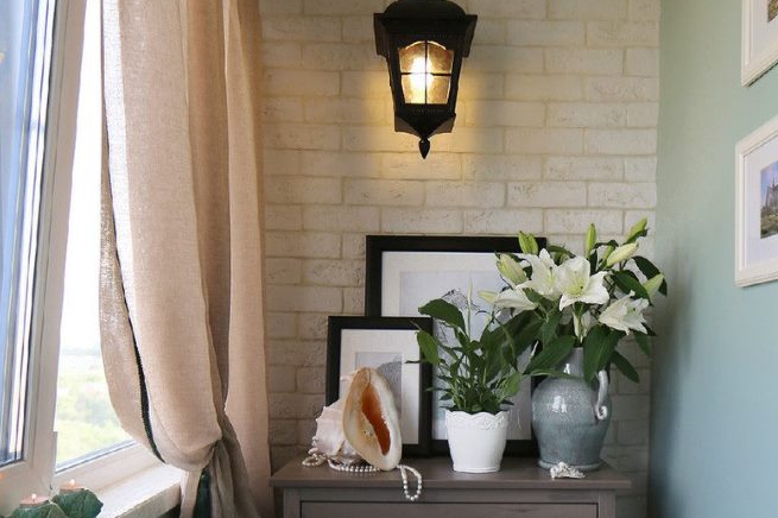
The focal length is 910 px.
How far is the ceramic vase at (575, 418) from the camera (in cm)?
231.1
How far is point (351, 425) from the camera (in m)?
2.295
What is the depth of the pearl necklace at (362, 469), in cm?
225.0
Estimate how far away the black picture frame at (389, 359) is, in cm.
252.5
